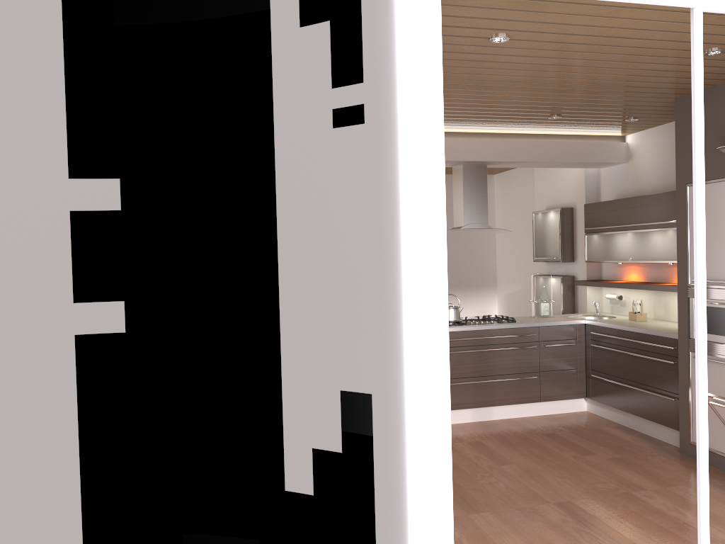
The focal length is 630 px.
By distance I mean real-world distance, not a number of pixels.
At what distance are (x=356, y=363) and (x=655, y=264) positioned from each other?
4757 millimetres

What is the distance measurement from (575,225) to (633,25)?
389cm

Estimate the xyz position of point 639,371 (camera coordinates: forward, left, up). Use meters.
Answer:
(5.30, -2.34, -0.84)

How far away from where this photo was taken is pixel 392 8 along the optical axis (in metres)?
2.03

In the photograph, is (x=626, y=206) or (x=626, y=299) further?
(x=626, y=299)

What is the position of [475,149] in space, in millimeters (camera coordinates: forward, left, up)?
(5818, -1046, 1138)

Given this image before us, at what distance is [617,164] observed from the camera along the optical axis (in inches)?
250

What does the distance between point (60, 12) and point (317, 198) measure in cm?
90

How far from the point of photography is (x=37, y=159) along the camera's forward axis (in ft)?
5.86

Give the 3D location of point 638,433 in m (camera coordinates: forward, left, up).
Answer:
(5.37, -2.37, -1.38)

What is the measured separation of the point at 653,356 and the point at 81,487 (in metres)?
4.60

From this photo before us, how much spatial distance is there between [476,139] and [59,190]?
460cm

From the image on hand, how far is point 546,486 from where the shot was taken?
4205 mm

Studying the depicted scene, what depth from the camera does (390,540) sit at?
206cm

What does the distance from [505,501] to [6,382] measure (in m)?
3.13

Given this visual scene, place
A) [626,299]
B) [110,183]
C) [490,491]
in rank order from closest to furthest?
[110,183], [490,491], [626,299]

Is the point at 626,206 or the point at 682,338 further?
the point at 626,206

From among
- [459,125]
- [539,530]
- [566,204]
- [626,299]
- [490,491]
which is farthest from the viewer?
[566,204]

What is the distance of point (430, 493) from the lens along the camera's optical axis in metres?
2.10

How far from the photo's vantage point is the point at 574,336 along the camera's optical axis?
6.02 meters

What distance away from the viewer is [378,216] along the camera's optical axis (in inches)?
80.0

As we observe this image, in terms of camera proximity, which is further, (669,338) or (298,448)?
(669,338)

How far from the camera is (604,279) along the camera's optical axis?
6631 mm
